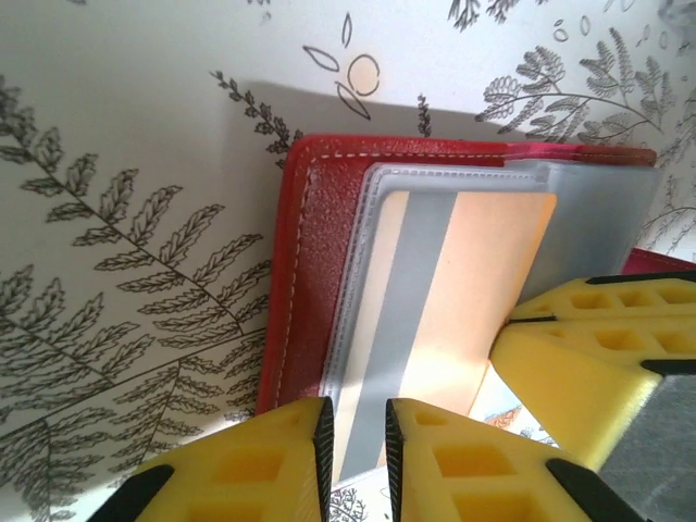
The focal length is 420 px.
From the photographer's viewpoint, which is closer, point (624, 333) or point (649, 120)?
point (624, 333)

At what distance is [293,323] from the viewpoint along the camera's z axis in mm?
85

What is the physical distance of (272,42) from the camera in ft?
0.224

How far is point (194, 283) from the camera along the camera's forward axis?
0.078 meters

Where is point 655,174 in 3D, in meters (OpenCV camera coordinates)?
(0.106, -0.030, 0.146)

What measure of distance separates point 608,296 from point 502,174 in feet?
0.200

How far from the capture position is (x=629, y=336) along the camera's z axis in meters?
0.111

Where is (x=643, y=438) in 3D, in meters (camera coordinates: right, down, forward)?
(0.070, 0.043, 0.101)

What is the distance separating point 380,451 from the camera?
12.4 cm

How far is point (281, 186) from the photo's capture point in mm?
76

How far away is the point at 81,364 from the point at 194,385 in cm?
2.2

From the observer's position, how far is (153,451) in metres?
0.088

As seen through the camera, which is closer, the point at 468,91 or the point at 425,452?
the point at 425,452

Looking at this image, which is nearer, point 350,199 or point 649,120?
point 350,199

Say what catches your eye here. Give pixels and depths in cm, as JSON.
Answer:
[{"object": "tan-gold credit card", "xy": [468, 283], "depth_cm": 10.6}]

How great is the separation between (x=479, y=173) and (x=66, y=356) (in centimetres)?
8.6

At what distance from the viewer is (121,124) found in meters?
0.061

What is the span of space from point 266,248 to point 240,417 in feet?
0.138
